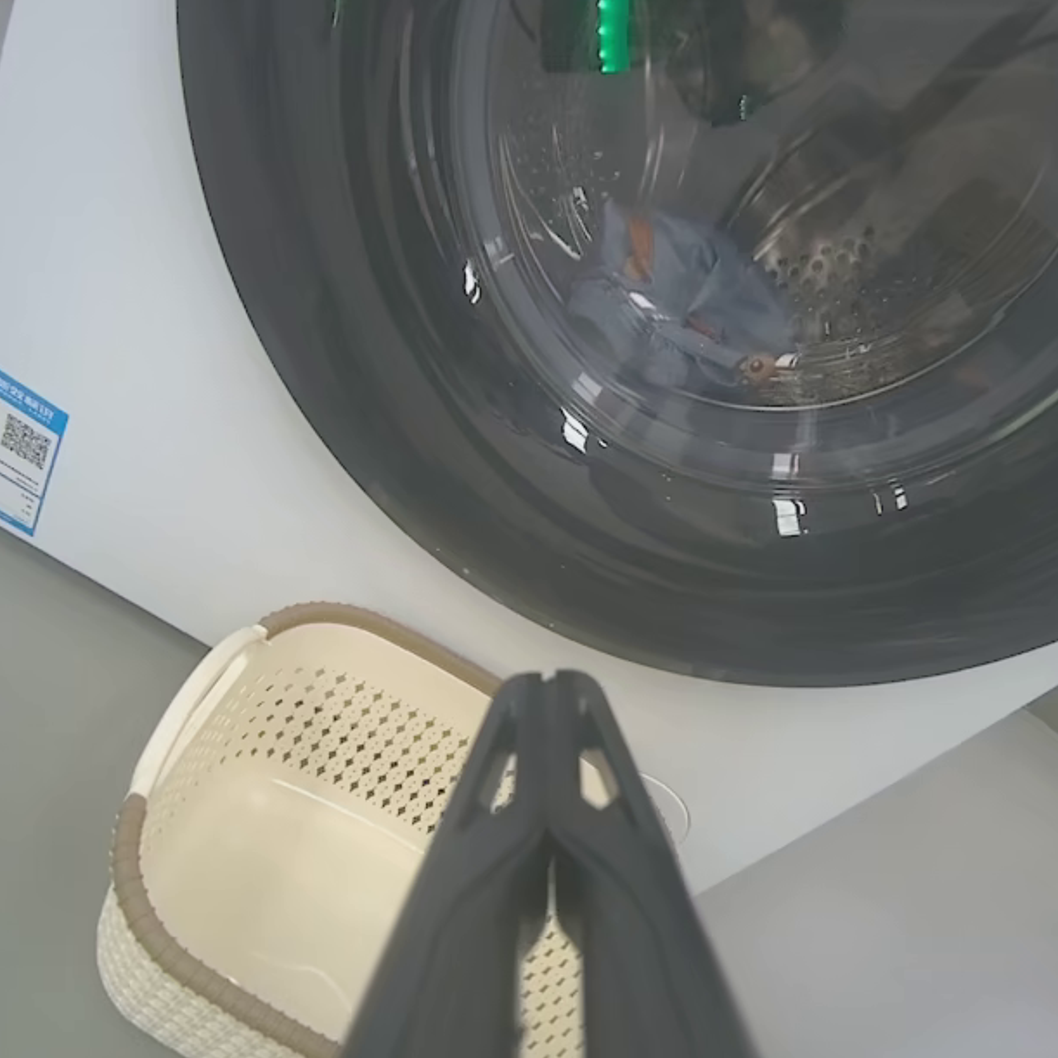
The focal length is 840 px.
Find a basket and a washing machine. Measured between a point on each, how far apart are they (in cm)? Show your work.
Basket: at (300, 764), depth ≈ 56.1 cm
Washing machine: at (530, 167), depth ≈ 36.8 cm
Gap across the image ≈ 34.4 cm
Depth gap = 56.1 − 36.8 = 19.3 cm
Total distance = √(gap across the image² + depth gap²) = √(34.4² + 19.3²) = 39.4 cm
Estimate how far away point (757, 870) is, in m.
0.80
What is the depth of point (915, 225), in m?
0.36
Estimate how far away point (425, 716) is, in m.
0.54
